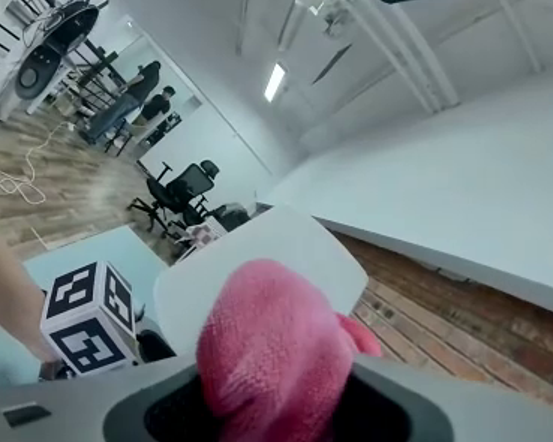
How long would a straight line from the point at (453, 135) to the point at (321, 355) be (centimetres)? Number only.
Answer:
147.3
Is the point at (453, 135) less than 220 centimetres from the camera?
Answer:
Yes.
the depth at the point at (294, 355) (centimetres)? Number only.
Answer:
7.0
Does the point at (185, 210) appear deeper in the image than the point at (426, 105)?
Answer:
Yes.
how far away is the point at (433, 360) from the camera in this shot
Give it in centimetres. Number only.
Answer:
46.5
